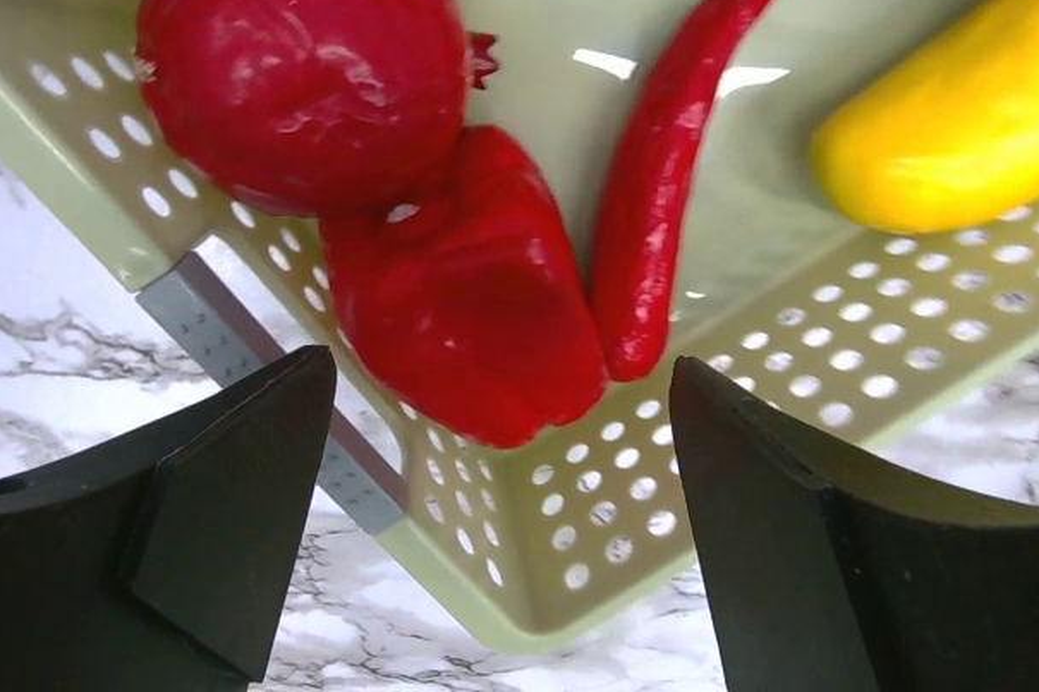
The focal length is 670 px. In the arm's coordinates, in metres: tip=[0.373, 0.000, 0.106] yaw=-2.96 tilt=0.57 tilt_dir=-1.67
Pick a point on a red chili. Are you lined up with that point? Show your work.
Red chili: at (648, 189)
Going straight down, the gripper lands at: (485, 337)
Gap right in the picture: about 0.055 m
Gap up in the picture: about 0.028 m
Picture right, in the arm's axes = (cos(yaw), sin(yaw)) = (cos(-2.96), sin(-2.96)) = (-0.984, -0.181)
Picture up, in the arm's axes = (-sin(yaw), cos(yaw)) = (0.181, -0.984)
Move = gap right * picture right + gap up * picture up = 0.055 * (-0.984, -0.181) + 0.028 * (0.181, -0.984) = (-0.049, -0.038) m
Goal = tip + move = (0.373, 0.000) + (-0.049, -0.038) = (0.324, -0.038) m
Length of the move = sqrt((-0.049)^2 + (-0.038)^2) = 0.062 m
Lined up (within 0.02 m)? 0.062 >= 0.02, so no
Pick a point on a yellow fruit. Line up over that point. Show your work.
Yellow fruit: at (957, 138)
Going straight down, the gripper lands at: (485, 337)
Gap right in the picture: about 0.137 m
Gap up in the picture: about 0.044 m
Picture right, in the arm's axes = (cos(yaw), sin(yaw)) = (cos(-2.96), sin(-2.96)) = (-0.984, -0.181)
Picture up, in the arm's axes = (-sin(yaw), cos(yaw)) = (0.181, -0.984)
Move = gap right * picture right + gap up * picture up = 0.137 * (-0.984, -0.181) + 0.044 * (0.181, -0.984) = (-0.127, -0.068) m
Goal = tip + move = (0.373, 0.000) + (-0.127, -0.068) = (0.246, -0.068) m
Length of the move = sqrt((-0.127)^2 + (-0.068)^2) = 0.144 m
Lined up before moving (within 0.02 m)? 0.144 >= 0.02, so no
